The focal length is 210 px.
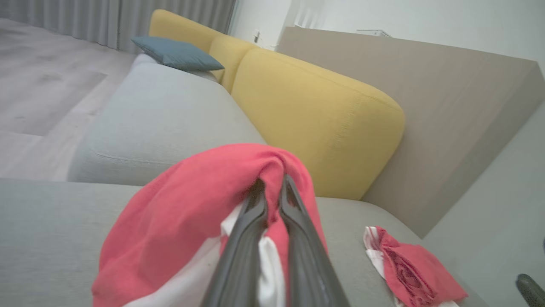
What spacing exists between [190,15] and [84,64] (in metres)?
1.694

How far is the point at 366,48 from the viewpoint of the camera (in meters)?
0.927

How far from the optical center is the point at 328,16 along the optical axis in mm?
1500

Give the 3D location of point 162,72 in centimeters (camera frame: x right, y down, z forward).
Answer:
(-57.7, -47.2, 107.5)

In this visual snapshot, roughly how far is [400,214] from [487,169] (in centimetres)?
35.1

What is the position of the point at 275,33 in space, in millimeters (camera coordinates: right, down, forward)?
(19, -1077, 1712)

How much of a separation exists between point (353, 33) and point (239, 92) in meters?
0.711

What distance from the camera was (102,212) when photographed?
27.7 cm

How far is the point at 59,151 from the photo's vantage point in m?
0.823

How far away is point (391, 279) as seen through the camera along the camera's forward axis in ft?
1.113

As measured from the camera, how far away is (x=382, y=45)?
853 millimetres

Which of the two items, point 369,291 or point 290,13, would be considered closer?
point 369,291

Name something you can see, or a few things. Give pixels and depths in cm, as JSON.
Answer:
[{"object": "rounded yellow backrest", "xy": [319, 115], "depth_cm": 65.5}, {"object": "blue cushion", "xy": [176, 53], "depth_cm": 135.1}]

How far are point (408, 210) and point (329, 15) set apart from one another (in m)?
1.472

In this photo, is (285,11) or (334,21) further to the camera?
(285,11)

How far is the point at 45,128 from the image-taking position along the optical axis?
0.903m

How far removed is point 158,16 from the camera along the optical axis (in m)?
2.148

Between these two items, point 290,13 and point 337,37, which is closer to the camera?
point 337,37
